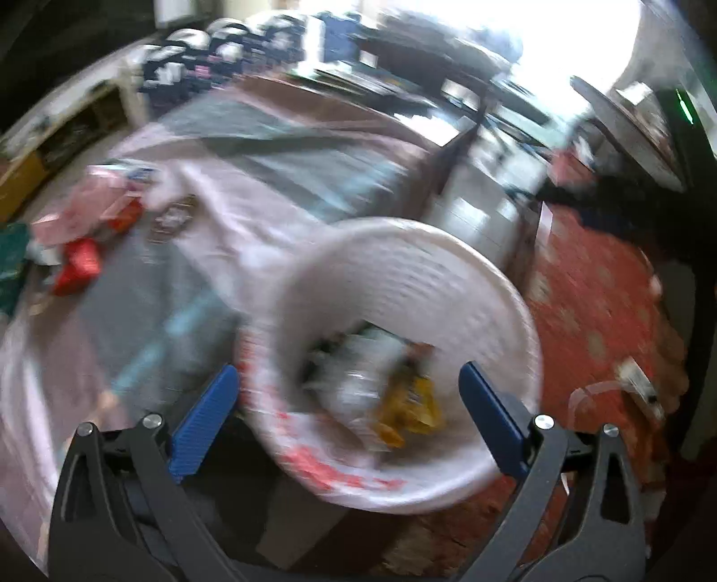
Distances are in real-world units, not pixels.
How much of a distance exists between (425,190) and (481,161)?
44.36 inches

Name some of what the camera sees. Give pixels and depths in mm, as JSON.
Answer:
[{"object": "yellow wrapper", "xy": [408, 409], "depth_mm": 314}]

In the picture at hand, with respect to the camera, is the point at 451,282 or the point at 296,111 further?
the point at 296,111

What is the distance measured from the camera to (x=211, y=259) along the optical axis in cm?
26.1

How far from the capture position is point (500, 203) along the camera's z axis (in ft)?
3.65

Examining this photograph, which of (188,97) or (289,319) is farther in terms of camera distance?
(188,97)

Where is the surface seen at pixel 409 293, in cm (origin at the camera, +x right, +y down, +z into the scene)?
(8.4, 0.7, 36.5)

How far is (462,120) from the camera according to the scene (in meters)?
0.52

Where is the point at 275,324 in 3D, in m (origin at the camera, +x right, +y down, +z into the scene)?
(-0.066, 0.033, 0.244)

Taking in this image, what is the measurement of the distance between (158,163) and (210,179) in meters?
0.14

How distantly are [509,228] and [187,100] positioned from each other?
1.80 m

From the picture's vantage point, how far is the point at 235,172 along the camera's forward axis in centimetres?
33.3

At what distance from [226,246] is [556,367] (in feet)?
1.63

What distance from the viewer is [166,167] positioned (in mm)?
338

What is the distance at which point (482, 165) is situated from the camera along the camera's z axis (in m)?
1.26

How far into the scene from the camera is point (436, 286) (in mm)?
335

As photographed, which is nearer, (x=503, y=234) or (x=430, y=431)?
(x=430, y=431)

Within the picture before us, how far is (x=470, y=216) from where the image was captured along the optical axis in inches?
40.18
